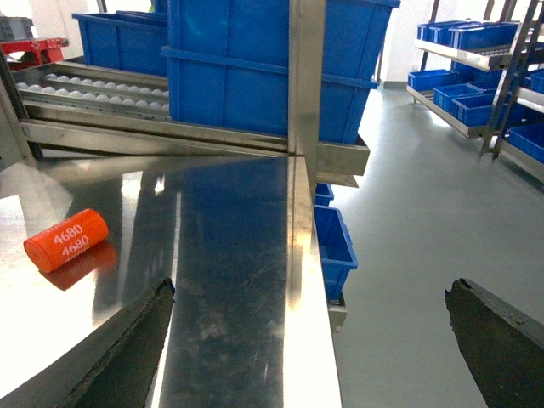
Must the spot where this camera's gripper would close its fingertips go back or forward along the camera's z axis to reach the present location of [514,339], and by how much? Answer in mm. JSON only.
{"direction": "back", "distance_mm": 29}

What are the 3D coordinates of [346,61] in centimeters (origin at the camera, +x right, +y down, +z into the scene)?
(14.8, -32.6, 73.5)

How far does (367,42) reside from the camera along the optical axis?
710mm

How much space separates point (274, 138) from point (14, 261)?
0.533 meters

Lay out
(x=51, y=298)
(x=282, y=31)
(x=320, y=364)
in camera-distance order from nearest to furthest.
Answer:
(x=320, y=364) < (x=51, y=298) < (x=282, y=31)

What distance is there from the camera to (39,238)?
40.2 cm

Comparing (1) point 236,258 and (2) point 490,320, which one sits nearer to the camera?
(2) point 490,320

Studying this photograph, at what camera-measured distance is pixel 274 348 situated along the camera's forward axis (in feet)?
1.069

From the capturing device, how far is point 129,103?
959 millimetres

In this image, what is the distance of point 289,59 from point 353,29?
16.2 cm

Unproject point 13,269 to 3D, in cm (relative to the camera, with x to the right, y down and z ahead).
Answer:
(-32.7, 7.2, 41.9)

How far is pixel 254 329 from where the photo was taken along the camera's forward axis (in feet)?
1.132

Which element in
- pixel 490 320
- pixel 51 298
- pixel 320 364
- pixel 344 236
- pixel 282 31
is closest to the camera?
pixel 490 320

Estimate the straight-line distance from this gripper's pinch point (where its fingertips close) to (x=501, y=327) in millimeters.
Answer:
48

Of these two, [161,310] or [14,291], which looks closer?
[161,310]

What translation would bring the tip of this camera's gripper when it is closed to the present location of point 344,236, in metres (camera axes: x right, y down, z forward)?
(0.225, 0.064, 1.095)

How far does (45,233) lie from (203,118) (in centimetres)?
48.6

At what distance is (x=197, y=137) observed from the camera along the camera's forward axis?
77.8 cm

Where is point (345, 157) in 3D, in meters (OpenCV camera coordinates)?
(0.161, -0.129, 0.811)

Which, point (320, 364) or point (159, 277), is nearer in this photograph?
point (320, 364)

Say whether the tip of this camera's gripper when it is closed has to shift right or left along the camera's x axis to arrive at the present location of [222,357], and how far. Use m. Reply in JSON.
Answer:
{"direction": "left", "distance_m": 0.061}

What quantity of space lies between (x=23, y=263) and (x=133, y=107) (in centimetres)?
62.1

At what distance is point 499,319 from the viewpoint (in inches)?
3.03

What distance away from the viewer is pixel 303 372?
0.995 feet

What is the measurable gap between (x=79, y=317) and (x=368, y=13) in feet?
2.372

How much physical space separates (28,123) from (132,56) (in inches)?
22.03

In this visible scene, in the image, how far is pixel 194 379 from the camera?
0.297 m
